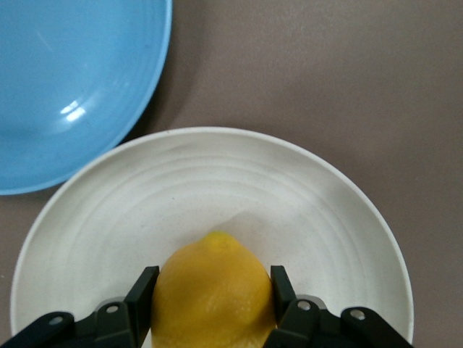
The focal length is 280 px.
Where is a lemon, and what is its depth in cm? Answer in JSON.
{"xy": [213, 302], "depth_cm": 11.7}
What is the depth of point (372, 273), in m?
0.154
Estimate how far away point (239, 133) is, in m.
0.132
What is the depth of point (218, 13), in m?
0.157
